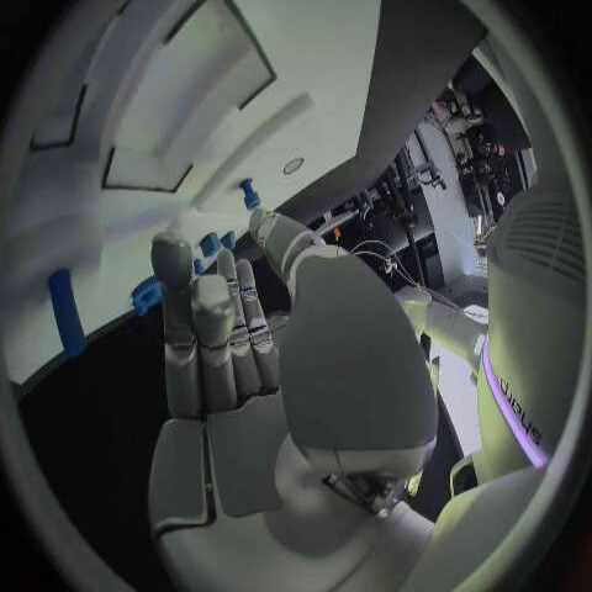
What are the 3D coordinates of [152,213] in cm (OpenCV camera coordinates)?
(-10.2, -4.7, 8.9)

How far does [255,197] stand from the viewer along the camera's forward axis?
126mm

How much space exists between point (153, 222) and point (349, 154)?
0.783ft

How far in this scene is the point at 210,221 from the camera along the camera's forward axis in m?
0.154

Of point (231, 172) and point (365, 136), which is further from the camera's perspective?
point (365, 136)

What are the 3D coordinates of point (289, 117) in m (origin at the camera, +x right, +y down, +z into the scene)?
(-0.002, -0.094, 0.085)

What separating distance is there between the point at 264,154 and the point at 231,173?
2.7cm

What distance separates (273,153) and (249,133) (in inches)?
1.29

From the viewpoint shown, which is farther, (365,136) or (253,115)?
(365,136)

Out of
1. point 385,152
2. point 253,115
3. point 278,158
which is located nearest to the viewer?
point 253,115

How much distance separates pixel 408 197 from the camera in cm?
47.5

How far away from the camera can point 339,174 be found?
263 mm

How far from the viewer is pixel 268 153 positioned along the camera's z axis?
0.108 m

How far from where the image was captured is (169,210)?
10.0 cm

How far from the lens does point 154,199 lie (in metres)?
0.080

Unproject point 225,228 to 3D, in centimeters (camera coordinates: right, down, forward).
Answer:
(-8.5, -6.8, 19.3)

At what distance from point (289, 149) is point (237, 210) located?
0.082 m

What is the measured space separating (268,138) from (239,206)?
8.5 centimetres

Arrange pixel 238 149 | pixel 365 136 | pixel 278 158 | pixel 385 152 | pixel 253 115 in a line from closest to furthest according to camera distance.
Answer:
pixel 253 115 → pixel 238 149 → pixel 278 158 → pixel 365 136 → pixel 385 152

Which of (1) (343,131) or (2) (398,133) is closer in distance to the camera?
(1) (343,131)

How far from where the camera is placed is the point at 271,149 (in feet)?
0.345

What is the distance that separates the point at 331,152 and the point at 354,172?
0.166 metres

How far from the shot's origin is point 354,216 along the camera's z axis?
1.390 m
